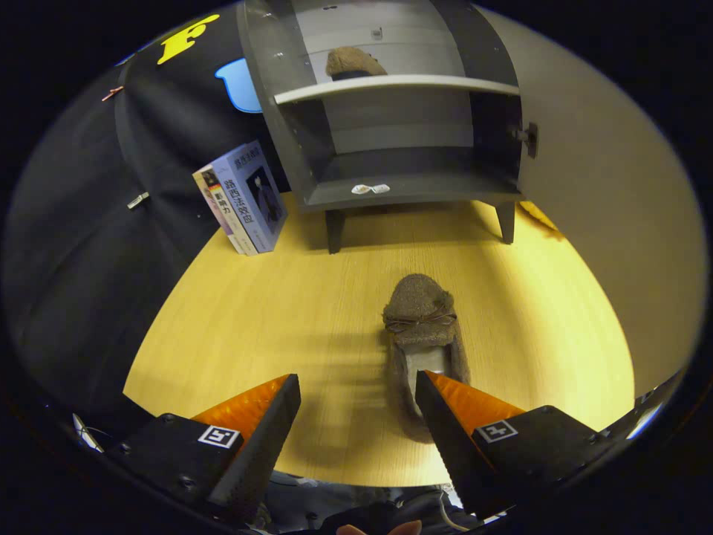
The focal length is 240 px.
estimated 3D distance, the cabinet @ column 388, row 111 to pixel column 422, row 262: 40 centimetres
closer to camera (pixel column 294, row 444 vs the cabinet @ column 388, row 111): pixel column 294, row 444
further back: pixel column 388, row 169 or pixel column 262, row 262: pixel column 262, row 262
